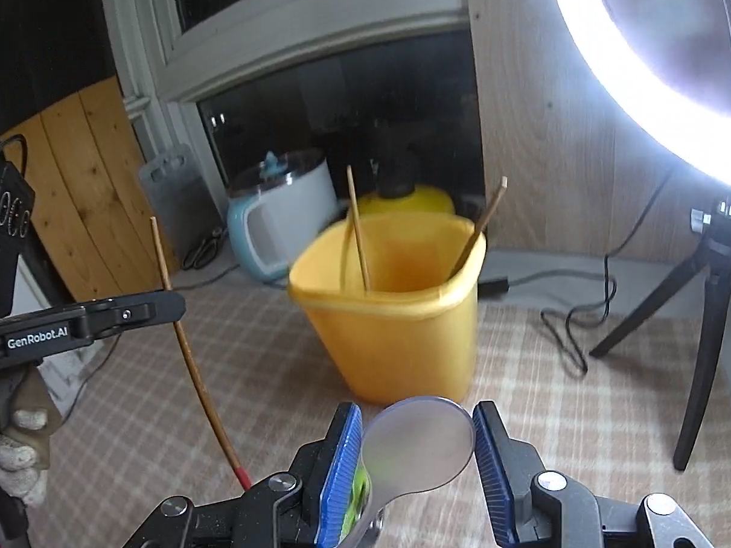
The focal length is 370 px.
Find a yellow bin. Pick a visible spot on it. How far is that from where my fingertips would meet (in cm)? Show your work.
Where the fingertips would meet: at (421, 419), depth: about 12.9 cm
Yellow bin: at (405, 338), depth: about 25.6 cm
Forward = object depth - fingertip depth = 25.6 - 12.9 = 12.7 cm
Right of the fingertips: about -0.9 cm
Down from the fingertips: about -2.1 cm
Straight-line distance = sqrt(forward^2 + right^2 + down^2) = sqrt(12.7^2 + (-0.9)^2 + (-2.1)^2) = 12.9 cm
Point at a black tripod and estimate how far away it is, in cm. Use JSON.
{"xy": [718, 230], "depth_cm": 18.0}
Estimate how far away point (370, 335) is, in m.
0.264
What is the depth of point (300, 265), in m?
0.286
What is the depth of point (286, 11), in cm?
39.3
